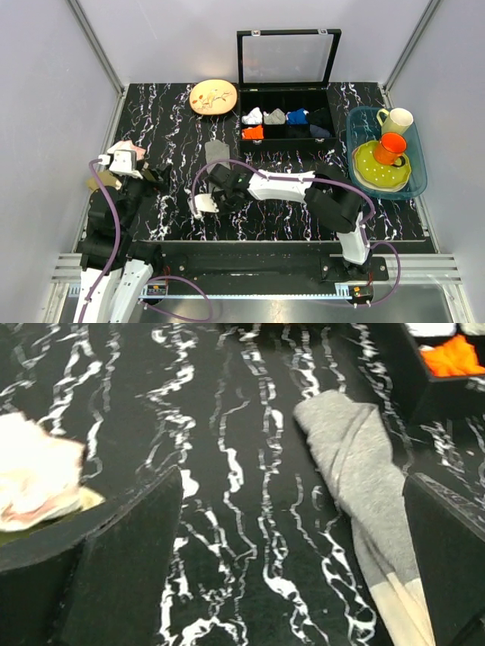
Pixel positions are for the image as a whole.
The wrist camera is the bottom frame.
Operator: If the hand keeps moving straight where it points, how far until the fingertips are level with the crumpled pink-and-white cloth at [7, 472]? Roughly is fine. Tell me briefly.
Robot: 116 mm along the approach axis.
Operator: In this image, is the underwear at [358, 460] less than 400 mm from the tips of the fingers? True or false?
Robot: true
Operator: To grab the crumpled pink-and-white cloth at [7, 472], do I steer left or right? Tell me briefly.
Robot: That's left.
